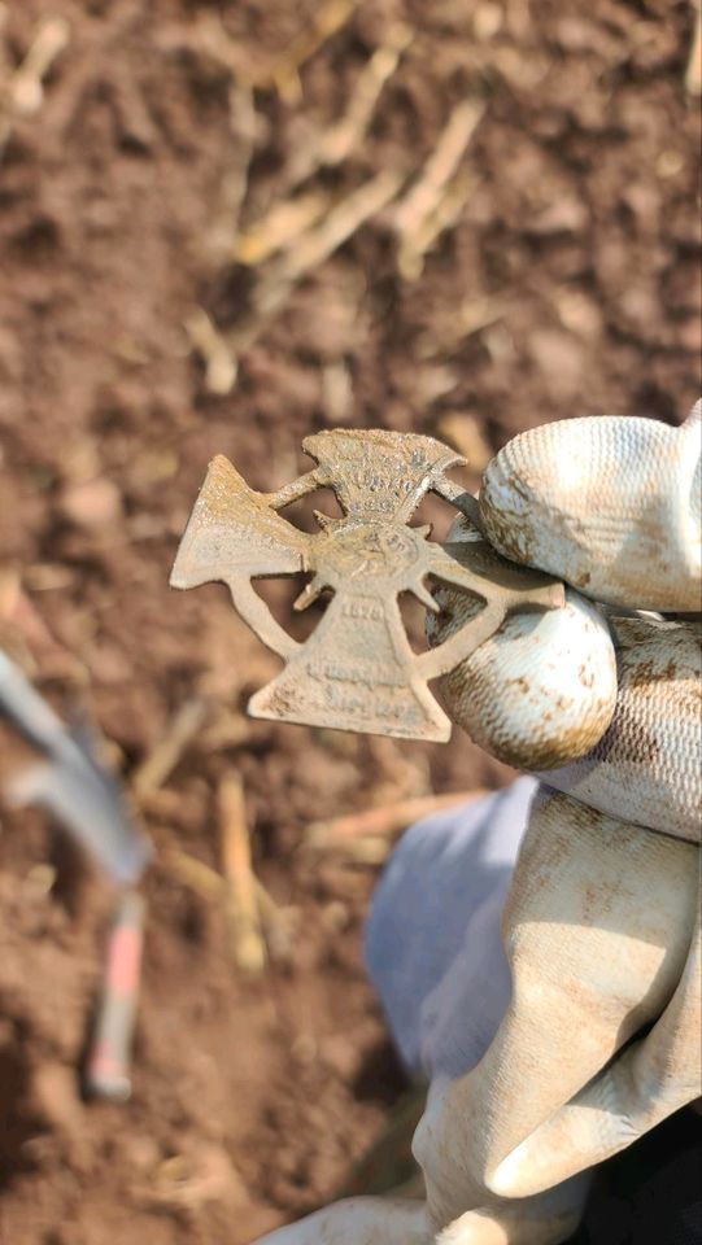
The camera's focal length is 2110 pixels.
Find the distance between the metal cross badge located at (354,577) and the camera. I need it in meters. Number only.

0.240

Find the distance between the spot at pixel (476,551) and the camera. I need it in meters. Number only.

0.246

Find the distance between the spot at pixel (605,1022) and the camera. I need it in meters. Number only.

0.254

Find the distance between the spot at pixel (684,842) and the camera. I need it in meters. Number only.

0.254

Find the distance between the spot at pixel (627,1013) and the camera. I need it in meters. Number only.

0.254

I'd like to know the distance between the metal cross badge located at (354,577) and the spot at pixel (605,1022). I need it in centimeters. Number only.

6.3

